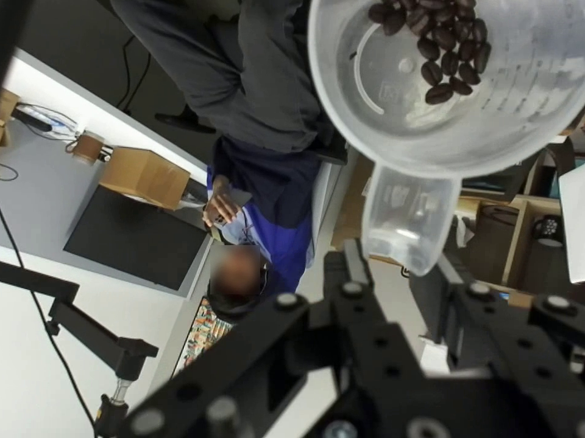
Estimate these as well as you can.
Query: Is it the case that the surface at (24,246) is closer to the camera than the surface at (10,272)? Yes or no?
Result: no
Query: Estimate the distance from the camera to the surface at (3,375).
Result: 2.22 meters
Query: What depth would a depth sensor at the camera report for the surface at (3,333)?
Result: 2.16 meters
Query: How far does the surface at (10,272) sit from the surface at (584,340)?
Result: 0.65 meters
